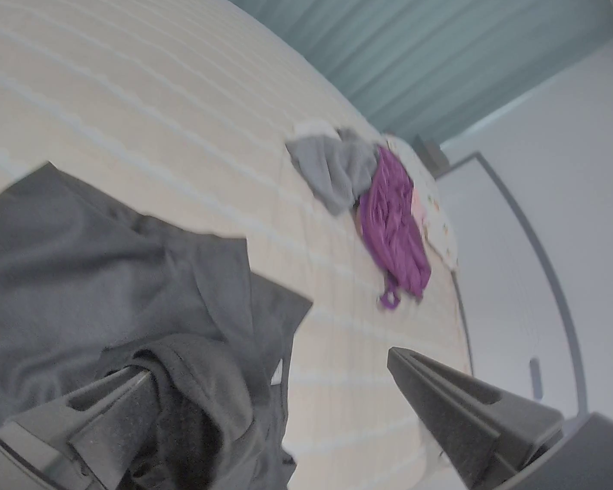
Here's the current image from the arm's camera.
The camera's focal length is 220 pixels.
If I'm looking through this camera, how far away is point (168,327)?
13.4 cm.
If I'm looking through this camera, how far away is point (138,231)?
14.3 cm.
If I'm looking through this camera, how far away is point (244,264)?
20.8 cm.
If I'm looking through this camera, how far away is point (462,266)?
97.3 cm.
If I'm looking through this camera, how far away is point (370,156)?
38.3 cm.
